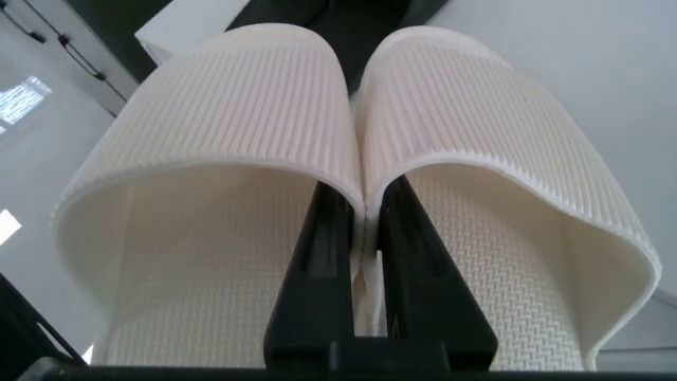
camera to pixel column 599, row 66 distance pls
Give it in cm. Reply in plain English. 31.6 cm, roughly.
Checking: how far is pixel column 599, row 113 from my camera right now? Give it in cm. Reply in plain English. It's about 31.0 cm away.
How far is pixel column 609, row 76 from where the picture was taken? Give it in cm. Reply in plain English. Its depth is about 31.1 cm.
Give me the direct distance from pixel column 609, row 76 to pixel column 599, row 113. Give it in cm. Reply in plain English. Around 3.6 cm.
